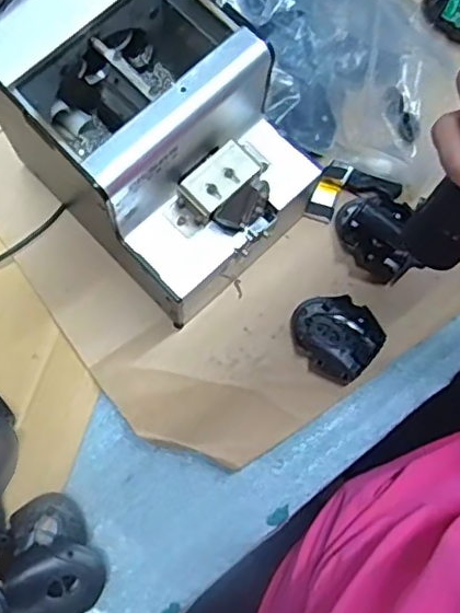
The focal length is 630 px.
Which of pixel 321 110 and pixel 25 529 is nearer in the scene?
pixel 25 529

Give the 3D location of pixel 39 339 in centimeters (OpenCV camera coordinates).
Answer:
(-13.4, 2.4, 43.3)

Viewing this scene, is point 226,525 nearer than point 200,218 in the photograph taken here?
No

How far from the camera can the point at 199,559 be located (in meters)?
0.411

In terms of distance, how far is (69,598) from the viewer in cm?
37.9

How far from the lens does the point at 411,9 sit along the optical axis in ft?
1.629

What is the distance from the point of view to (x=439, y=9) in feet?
1.679

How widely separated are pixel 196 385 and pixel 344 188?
182 millimetres

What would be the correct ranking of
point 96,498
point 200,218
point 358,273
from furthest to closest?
point 358,273 → point 96,498 → point 200,218

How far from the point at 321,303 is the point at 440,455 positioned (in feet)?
0.505

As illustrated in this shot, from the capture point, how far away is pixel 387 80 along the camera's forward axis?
1.574 feet

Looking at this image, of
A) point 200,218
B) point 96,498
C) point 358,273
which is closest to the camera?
point 200,218

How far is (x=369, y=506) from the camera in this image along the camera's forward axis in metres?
0.480

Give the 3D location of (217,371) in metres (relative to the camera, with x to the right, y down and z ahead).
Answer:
(-0.009, 0.045, 0.435)

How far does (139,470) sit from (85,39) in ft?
0.898

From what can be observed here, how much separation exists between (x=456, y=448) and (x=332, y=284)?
0.161 metres

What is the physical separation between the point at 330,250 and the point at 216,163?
5.24 inches

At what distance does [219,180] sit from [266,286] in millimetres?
113

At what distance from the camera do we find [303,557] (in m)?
0.505

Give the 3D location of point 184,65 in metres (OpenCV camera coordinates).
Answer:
(-0.031, -0.162, 0.418)

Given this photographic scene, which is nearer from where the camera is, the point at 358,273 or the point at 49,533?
the point at 49,533

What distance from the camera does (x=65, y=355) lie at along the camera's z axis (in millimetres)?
432

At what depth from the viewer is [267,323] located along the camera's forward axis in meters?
0.450
